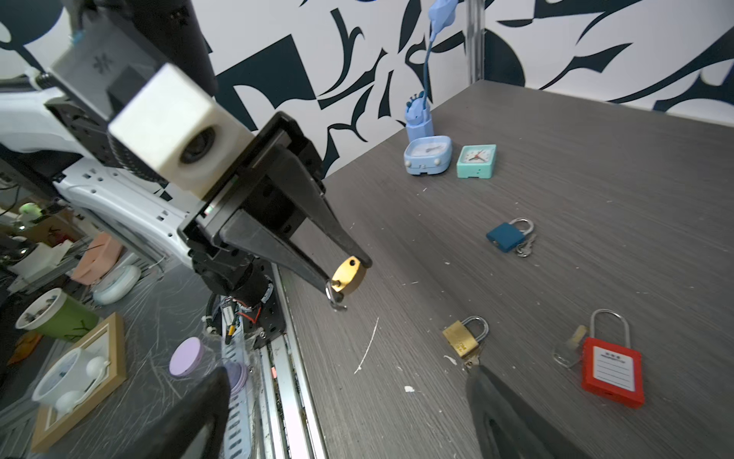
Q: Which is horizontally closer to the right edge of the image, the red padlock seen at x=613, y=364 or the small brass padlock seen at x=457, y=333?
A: the red padlock
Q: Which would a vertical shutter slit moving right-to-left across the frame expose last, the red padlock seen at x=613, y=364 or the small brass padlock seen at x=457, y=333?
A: the small brass padlock
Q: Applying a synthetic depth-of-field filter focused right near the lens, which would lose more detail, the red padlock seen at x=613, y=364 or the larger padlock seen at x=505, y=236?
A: the larger padlock
